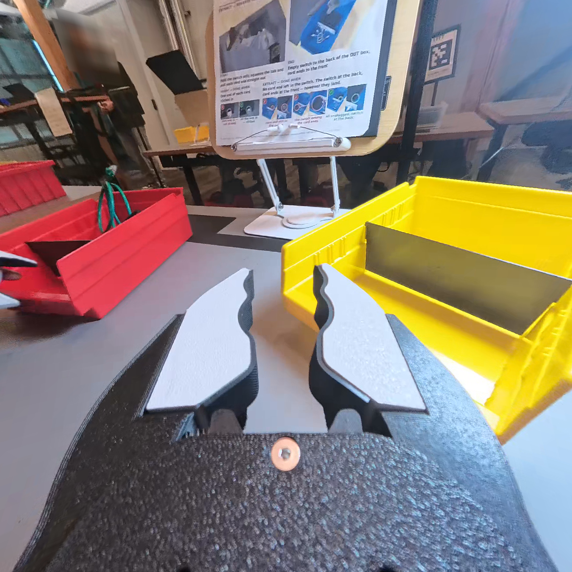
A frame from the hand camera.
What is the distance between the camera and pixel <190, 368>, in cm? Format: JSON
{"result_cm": 7.2}
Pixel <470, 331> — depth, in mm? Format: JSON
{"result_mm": 257}
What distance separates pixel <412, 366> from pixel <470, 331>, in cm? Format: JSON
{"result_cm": 24.5}
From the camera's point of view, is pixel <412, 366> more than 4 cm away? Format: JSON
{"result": true}
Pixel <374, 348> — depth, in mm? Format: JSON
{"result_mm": 79}
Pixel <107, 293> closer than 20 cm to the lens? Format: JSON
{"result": false}
